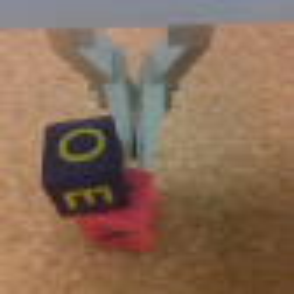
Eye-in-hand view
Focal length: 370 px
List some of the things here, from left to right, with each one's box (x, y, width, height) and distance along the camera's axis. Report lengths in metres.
- dark purple letter block: [42, 116, 88, 101], 0.158 m
- red letter block: [77, 168, 81, 84], 0.184 m

